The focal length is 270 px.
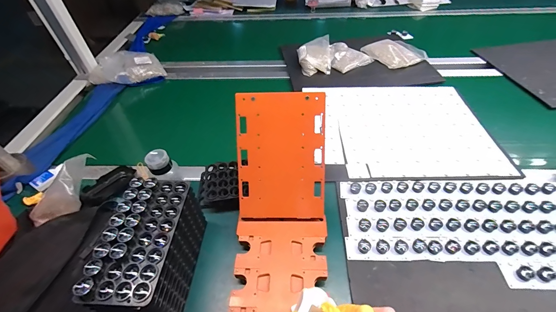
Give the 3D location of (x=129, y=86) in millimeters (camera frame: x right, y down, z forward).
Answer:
(-495, -232, 895)

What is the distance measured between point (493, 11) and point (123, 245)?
181.2 centimetres

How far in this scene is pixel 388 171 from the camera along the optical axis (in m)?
0.621

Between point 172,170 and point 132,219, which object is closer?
point 132,219

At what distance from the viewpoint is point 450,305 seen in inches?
17.15

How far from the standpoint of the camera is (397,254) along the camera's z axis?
496 millimetres

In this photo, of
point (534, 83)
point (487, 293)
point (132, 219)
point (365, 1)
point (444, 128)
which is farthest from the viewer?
point (365, 1)

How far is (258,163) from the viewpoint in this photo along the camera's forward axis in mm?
498

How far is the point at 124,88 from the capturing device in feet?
2.911

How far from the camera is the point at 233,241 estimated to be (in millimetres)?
545

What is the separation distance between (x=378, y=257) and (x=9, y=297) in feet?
2.017

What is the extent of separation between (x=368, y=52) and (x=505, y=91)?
1.415ft

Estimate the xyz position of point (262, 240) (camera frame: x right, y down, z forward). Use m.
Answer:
(-0.029, 0.156, 0.497)

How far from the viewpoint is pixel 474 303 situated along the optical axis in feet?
1.428

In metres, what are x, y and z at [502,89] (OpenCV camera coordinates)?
(0.676, -0.199, 0.808)

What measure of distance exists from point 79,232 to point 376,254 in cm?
55.8

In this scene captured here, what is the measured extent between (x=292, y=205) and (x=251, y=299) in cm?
17.3

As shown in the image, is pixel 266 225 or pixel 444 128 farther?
pixel 444 128

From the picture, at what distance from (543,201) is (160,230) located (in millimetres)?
728

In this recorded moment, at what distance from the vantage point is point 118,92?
875 millimetres

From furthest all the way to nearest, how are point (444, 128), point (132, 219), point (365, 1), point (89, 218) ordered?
point (365, 1)
point (444, 128)
point (89, 218)
point (132, 219)

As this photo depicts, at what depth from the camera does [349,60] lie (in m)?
0.931

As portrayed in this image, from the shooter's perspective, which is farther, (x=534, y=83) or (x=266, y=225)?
(x=534, y=83)
